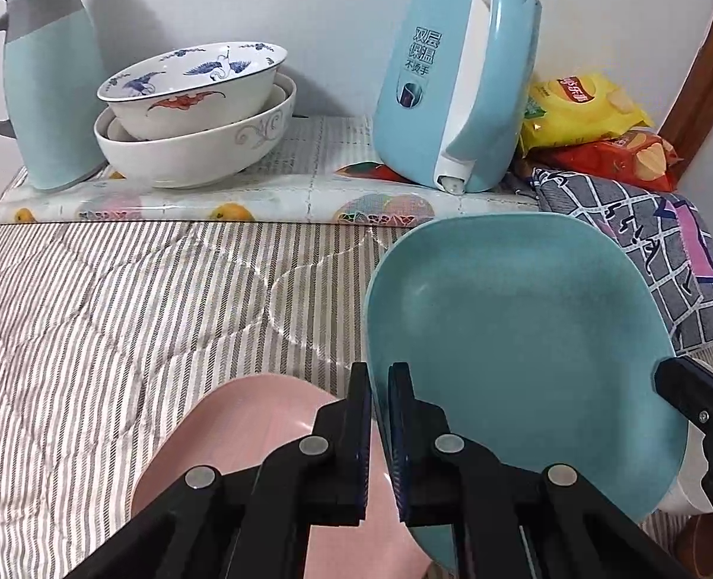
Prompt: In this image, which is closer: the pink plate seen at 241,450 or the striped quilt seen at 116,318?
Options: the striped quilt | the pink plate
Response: the pink plate

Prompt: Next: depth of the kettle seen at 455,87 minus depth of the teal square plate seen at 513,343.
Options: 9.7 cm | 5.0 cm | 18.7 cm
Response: 9.7 cm

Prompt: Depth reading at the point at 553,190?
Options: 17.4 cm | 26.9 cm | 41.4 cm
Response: 26.9 cm

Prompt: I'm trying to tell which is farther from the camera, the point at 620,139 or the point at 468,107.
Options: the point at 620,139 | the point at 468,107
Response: the point at 620,139

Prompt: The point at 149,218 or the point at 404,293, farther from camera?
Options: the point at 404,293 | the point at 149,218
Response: the point at 149,218

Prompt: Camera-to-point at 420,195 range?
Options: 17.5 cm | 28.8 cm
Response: 28.8 cm

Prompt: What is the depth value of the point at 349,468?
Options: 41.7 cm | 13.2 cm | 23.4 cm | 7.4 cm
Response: 7.4 cm

